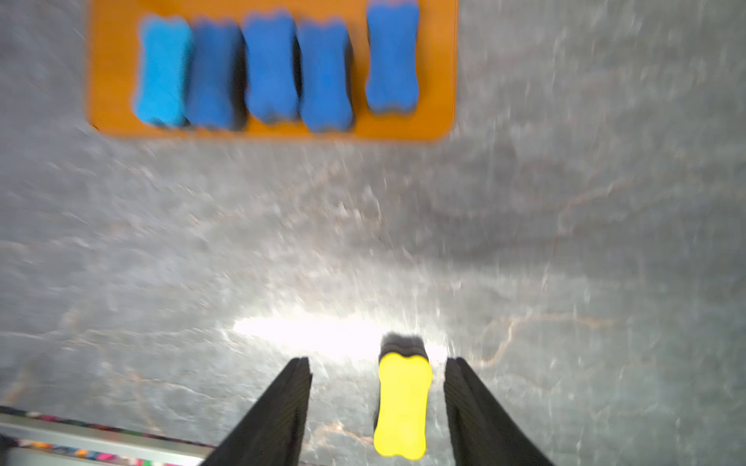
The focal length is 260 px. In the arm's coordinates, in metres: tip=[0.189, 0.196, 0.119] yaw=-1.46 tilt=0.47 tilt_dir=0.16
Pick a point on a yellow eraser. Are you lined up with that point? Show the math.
Yellow eraser: pixel (405, 374)
Spot straight below the gripper: (379, 295)
Offset right in the image ≈ 0.020 m
Offset up in the image ≈ -0.049 m
Image right, in the arm's axes = (cos(yaw), sin(yaw)) = (cos(-1.46), sin(-1.46)) = (0.111, -0.994)
Image up, in the arm's axes = (-sin(yaw), cos(yaw)) = (0.994, 0.111)
Move = offset right × image right + offset up × image up = 0.020 × (0.111, -0.994) + (-0.049) × (0.994, 0.111) = (-0.046, -0.025) m
New position = tip + move = (0.189, 0.196) + (-0.046, -0.025) = (0.143, 0.171) m
Length of the move = √((-0.046)² + (-0.025)²) = 0.052 m
Lined up (within 0.02 m)? 0.052 ≥ 0.02, so no
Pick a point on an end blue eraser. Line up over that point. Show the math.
End blue eraser: pixel (392, 88)
Spot straight below the gripper: (379, 295)
Offset right in the image ≈ 0.008 m
Offset up in the image ≈ 0.141 m
Image right, in the arm's axes = (cos(yaw), sin(yaw)) = (cos(-1.46), sin(-1.46)) = (0.111, -0.994)
Image up, in the arm's axes = (-sin(yaw), cos(yaw)) = (0.994, 0.111)
Move = offset right × image right + offset up × image up = 0.008 × (0.111, -0.994) + 0.141 × (0.994, 0.111) = (0.141, 0.008) m
New position = tip + move = (0.189, 0.196) + (0.141, 0.008) = (0.330, 0.204) m
Length of the move = √(0.141² + 0.008²) = 0.141 m
Lined up already (within 0.02 m)? 0.141 ≥ 0.02, so no
